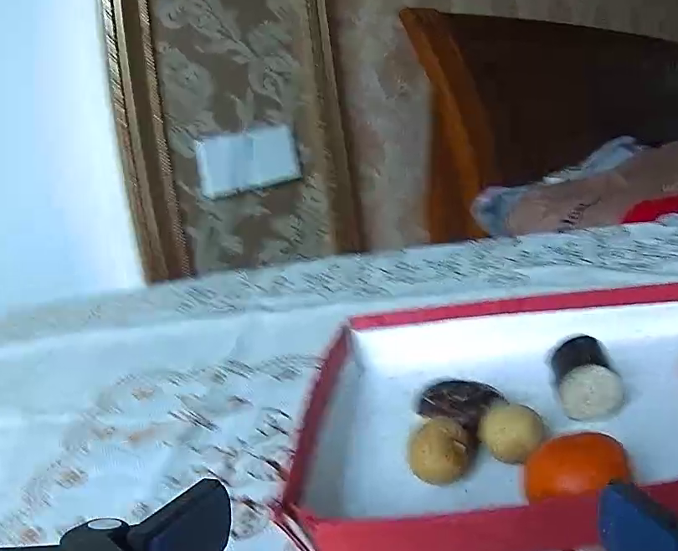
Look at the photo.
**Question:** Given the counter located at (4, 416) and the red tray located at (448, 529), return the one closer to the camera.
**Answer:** red tray

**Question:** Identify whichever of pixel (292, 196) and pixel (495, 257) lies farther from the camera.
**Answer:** pixel (292, 196)

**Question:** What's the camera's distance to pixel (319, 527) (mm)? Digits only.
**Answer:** 204

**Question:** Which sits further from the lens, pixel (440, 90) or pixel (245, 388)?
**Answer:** pixel (440, 90)

